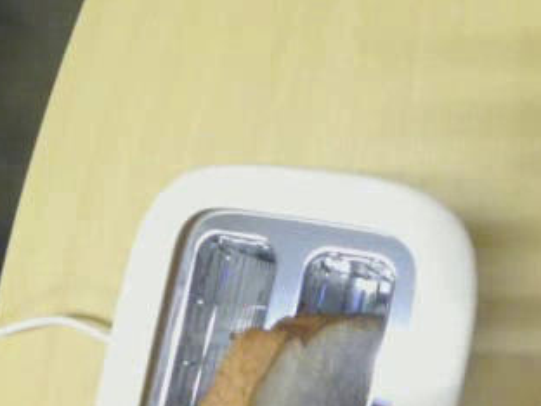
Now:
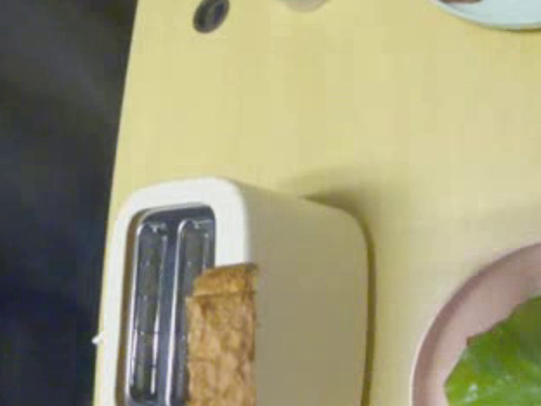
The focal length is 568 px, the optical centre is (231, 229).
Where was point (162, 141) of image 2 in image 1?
[139, 68]
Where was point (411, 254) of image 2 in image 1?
[511, 309]
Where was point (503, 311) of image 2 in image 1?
out of view
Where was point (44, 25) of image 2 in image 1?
out of view
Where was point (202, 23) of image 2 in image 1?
out of view
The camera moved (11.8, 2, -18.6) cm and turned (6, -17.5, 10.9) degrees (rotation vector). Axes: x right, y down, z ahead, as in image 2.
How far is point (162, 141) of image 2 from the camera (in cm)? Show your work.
Same point in image 1: (139, 68)
Lens distortion: too large to triangulate
Estimated depth ≈ 63.2 cm
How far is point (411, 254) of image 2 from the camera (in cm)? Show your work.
Same point in image 1: (511, 309)
Lens distortion: too large to triangulate
Estimated depth ≈ 41.8 cm
